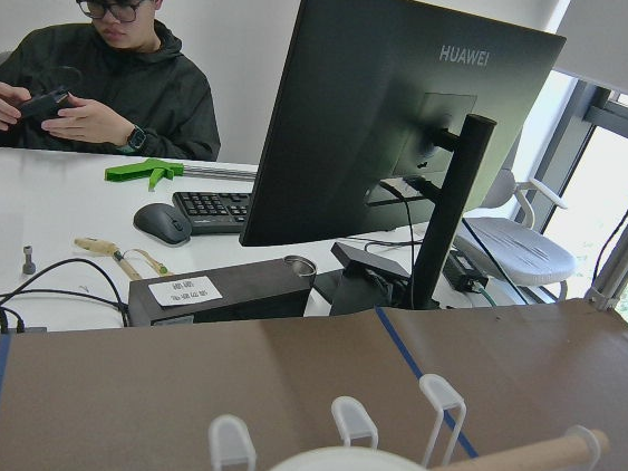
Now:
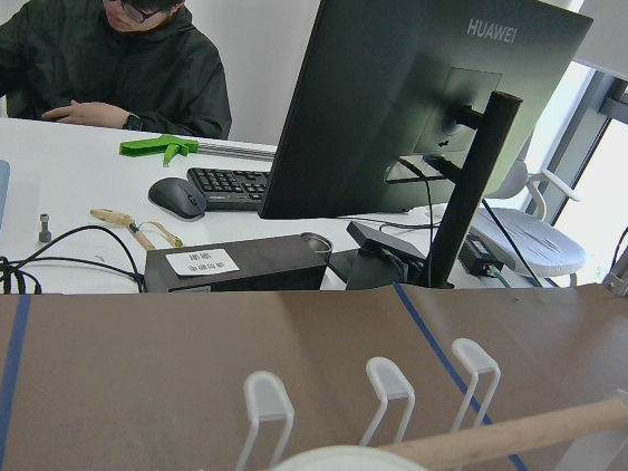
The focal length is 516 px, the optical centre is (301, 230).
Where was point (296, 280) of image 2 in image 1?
[279, 305]
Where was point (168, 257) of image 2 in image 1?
[151, 287]
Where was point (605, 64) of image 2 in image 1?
[586, 73]
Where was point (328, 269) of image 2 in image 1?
[313, 290]
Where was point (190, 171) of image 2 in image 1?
[175, 195]
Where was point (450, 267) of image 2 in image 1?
[433, 287]
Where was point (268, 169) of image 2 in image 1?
[253, 190]
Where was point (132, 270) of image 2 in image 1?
[116, 300]
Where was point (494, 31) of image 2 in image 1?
[467, 56]
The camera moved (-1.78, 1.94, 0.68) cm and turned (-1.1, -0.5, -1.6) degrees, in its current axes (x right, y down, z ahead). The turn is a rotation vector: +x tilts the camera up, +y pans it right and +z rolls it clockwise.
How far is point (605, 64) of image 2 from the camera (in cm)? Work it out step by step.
Same point in image 1: (586, 73)
Lens distortion: small
With the camera's turn undone = (586, 73) rotated by (1.1, 0.5, 1.6) degrees = (598, 70)
Parallax in x = 598 − 605 = -7 px, too small to triangulate
Depth by eye ≈ 194.4 cm
